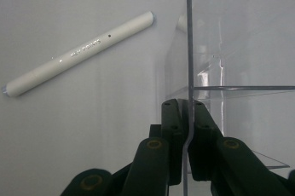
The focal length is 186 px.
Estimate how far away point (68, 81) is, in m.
0.173
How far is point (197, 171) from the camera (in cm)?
7.7
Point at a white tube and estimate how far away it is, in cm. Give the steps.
Position in the image: (78, 53)
Edge pixels: (5, 93), (153, 15)
Apparent size = sqrt((153 - 5)^2 + (93 - 15)^2) = 167 px
Real size: about 15.0 cm
Depth = focal length * real size / apparent size = 186 * 15.0 / 167 = 16.7 cm
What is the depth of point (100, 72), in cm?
17.9
